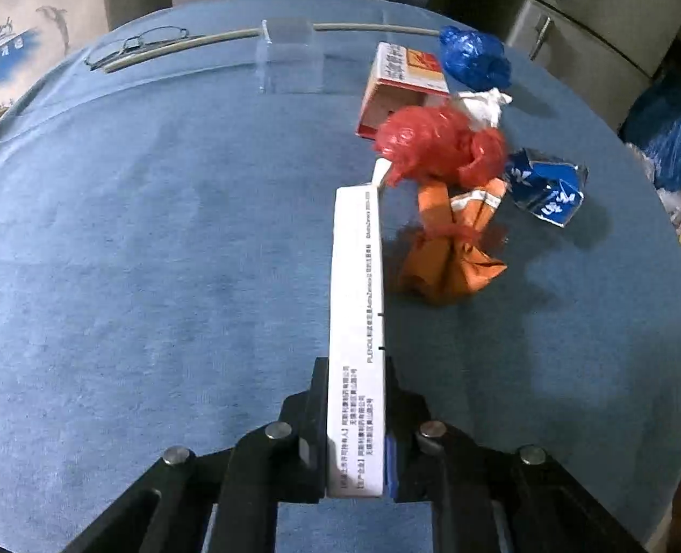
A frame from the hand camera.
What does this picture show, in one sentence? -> A black two-finger gripper holds a narrow white carton over a blue-covered table with crumpled wrappers, plastic bags and a small box on it.
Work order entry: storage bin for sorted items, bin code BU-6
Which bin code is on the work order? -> BU-6
What's the range from the camera to the red-and-white box @ 402,80? I need it in cm. -> About 17.8 centimeters.
Let me know the depth of the orange wrapper @ 449,257. I need it in cm. -> About 14.3 centimeters.
Which is closer: the spot at 426,429, the red plastic bag @ 434,143? -> The spot at 426,429.
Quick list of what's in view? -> gripper, white carton, crumpled bags and wrappers, small box, clear plastic piece, thin rod, blue-covered table
